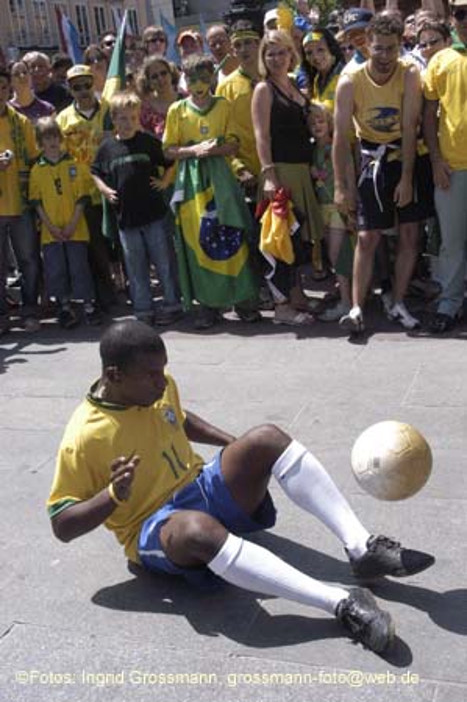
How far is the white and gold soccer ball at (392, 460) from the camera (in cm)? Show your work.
Opposite edges: (350, 460), (433, 460)
Actual size ≈ 28.4 cm
Apparent size = 433 - 350 = 83 px
Focal length ≈ 960 px
Depth = focal length · actual size / apparent size = 960 · 28.4 / 83 = 328.5 cm
